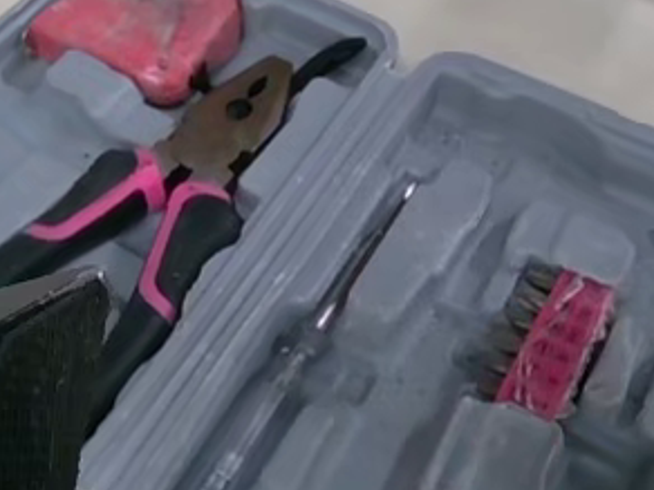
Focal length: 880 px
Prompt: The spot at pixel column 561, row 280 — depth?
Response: 24.4cm or so.

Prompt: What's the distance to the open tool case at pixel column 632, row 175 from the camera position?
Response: 27.3cm from the camera.

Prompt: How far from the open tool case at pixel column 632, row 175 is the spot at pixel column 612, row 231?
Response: Just about 3.0cm.

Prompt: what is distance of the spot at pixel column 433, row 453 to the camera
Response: About 21.7cm from the camera.

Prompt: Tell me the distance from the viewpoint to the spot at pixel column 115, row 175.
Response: Maybe 25.7cm.

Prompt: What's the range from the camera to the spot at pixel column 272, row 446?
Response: 22.1cm, roughly.

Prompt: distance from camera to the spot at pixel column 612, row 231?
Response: The spot at pixel column 612, row 231 sits about 25.2cm away.

